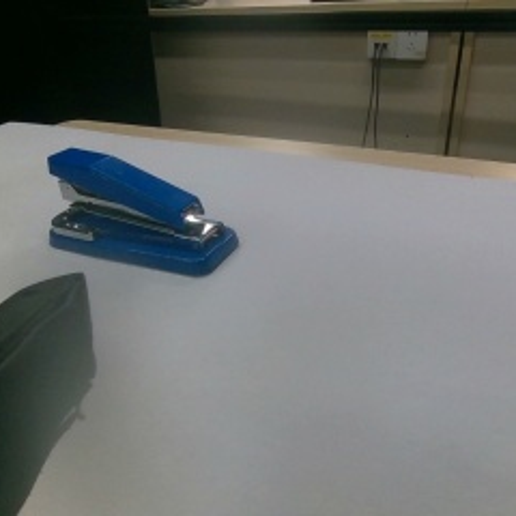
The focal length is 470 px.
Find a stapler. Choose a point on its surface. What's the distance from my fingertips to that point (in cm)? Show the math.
Where the fingertips would meet: at (309, 293), depth ≈ 11.2 cm
Stapler: at (132, 220), depth ≈ 30.7 cm
Ahead = object depth - fingertip depth = 30.7 - 11.2 = 19.5 cm
Right of the fingertips ≈ -10.0 cm
Down from the fingertips ≈ -3.3 cm
Distance = sqrt(ahead^2 + right^2 + down^2) = sqrt(19.5^2 + (-10.0)^2 + (-3.3)^2) = 22.2 cm
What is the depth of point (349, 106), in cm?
146.1
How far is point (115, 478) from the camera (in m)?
0.172
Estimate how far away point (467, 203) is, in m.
0.346
